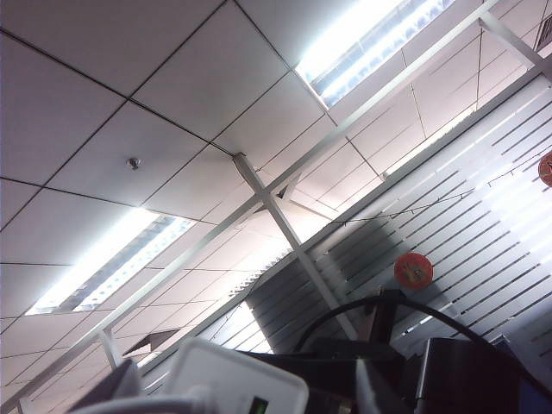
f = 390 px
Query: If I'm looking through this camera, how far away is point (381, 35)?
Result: 2.06 m.
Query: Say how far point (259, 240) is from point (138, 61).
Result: 1.95 m.
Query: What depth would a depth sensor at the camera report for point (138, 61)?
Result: 1.44 m.
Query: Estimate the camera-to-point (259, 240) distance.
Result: 3.19 m.
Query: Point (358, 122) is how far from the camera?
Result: 2.14 m.
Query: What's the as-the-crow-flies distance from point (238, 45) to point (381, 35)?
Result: 0.86 m.
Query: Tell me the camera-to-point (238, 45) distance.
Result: 1.62 m.
